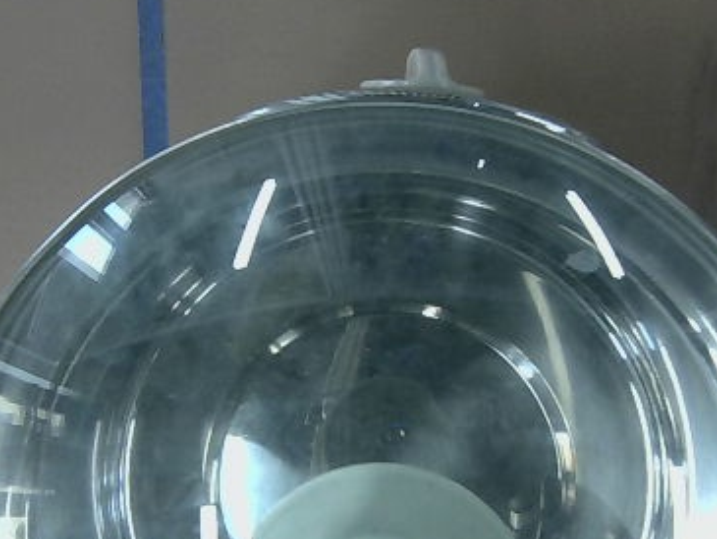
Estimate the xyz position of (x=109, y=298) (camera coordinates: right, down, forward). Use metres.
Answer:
(-0.068, 0.008, 0.250)

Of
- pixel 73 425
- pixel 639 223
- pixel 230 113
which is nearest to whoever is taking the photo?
pixel 639 223

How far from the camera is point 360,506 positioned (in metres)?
0.189

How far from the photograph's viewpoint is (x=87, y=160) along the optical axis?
37.2 cm

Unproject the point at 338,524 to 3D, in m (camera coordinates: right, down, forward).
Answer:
(-0.004, 0.053, 0.187)

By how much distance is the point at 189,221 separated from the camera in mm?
247

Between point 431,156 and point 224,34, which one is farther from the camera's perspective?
point 224,34

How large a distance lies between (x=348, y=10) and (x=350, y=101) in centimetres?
14.7

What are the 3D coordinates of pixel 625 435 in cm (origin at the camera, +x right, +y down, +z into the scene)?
(8.0, 5.0, 26.6)

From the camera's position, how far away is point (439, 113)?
0.764ft

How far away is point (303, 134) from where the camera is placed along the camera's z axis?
0.780ft

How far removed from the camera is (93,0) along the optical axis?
372mm

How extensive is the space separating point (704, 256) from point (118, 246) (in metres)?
0.152

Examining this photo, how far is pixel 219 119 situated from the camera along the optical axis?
36.9 cm

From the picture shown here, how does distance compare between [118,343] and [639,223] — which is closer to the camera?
[639,223]

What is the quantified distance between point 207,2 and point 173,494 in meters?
0.196

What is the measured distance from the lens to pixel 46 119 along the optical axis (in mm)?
373

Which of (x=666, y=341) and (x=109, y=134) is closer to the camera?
(x=666, y=341)

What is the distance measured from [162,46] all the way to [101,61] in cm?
2.5

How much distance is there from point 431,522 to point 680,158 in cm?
22.7

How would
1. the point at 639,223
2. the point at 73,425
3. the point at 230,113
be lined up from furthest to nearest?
1. the point at 230,113
2. the point at 73,425
3. the point at 639,223

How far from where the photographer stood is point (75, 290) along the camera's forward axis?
0.800 ft

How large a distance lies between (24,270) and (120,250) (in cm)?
2.5
